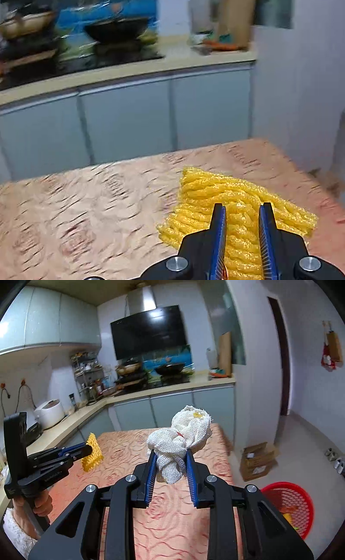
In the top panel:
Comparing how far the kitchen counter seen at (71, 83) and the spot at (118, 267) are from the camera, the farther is the kitchen counter seen at (71, 83).
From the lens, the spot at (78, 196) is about 477 millimeters away.
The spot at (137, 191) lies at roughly 478 millimeters from the camera.
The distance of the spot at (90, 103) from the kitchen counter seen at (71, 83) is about 107 millimeters.
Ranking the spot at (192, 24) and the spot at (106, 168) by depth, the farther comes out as the spot at (192, 24).
